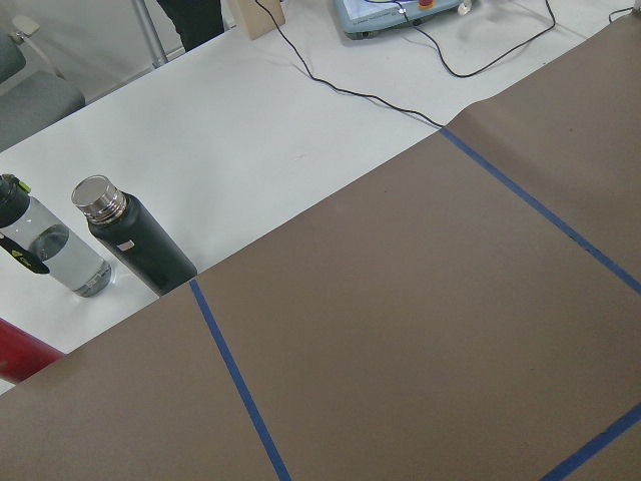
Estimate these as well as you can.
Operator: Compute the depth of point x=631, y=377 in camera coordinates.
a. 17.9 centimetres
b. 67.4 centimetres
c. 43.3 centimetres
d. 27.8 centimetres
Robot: c
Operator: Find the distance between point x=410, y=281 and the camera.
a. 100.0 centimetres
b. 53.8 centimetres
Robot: b
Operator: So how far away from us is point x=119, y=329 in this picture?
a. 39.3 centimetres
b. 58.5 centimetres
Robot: b
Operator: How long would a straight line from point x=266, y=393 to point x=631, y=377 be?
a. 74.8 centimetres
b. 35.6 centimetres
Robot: b
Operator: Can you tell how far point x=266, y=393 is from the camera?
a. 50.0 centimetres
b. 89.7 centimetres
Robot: a
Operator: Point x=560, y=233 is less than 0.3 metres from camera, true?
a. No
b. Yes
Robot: a
